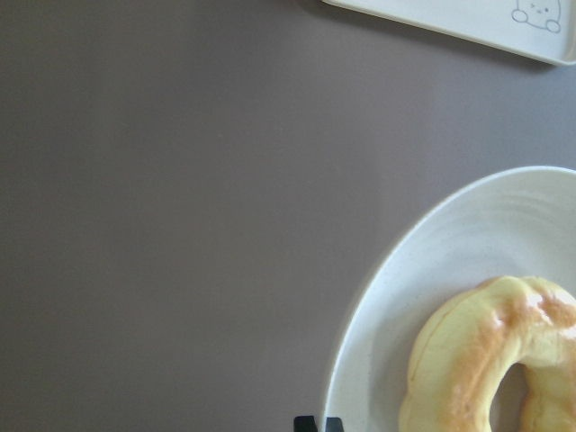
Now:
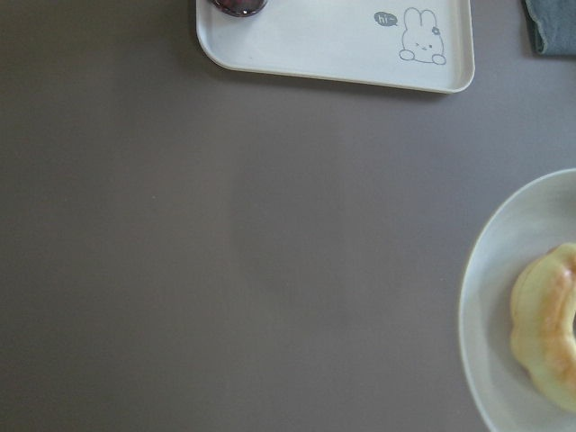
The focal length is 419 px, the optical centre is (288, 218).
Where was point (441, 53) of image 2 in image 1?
[556, 19]
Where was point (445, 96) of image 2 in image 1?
[553, 68]
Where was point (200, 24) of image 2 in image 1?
out of view
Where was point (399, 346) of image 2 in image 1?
hidden
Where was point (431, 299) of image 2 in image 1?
hidden
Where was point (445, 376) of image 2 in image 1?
hidden
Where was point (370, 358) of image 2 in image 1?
hidden
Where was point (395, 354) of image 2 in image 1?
hidden
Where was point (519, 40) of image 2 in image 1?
out of view
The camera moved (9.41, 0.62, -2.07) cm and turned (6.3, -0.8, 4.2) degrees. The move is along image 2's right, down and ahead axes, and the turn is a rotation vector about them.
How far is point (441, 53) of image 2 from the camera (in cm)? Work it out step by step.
Same point in image 1: (556, 19)
Lens distortion: small
Corrected for the turn = (556, 19) rotated by (-6.3, 0.8, -4.2) degrees = (538, 53)
Disparity in x = 538 - 441 = 97 px
Pixels from centre = 538 - 288 = 250 px
Depth = (focal length × move right - pixels from centre × move ahead) / disparity = (419 × 9.41 - 250 × (-2.07)) / 97 = (3942.79 - (-517.5)) / 97 = 4460.29 / 97 = 46.0 cm
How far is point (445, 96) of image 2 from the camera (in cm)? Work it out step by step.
Same point in image 1: (553, 68)
Lens distortion: small
Corrected for the turn = (553, 68) rotated by (-6.3, 0.8, -4.2) degrees = (542, 99)
Disparity in x = 542 - 445 = 97 px
Pixels from centre = 542 - 288 = 254 px
Depth = (focal length × move right - pixels from centre × move ahead) / disparity = (419 × 9.41 - 254 × (-2.07)) / 97 = (3942.79 - (-525.78)) / 97 = 4468.57 / 97 = 46.1 cm
